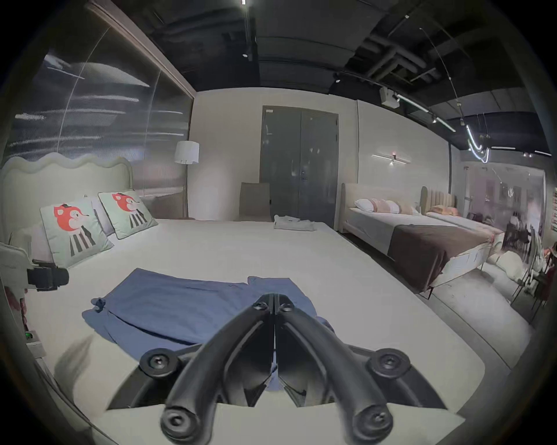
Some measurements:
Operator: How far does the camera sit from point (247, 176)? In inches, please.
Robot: Close to 110.2in.
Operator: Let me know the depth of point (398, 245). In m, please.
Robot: Around 1.439m.
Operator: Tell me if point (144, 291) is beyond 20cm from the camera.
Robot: yep
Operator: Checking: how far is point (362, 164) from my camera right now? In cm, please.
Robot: The depth is 286.0cm.
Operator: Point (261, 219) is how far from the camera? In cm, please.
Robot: Maybe 195.1cm.
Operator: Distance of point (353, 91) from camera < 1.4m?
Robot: nope
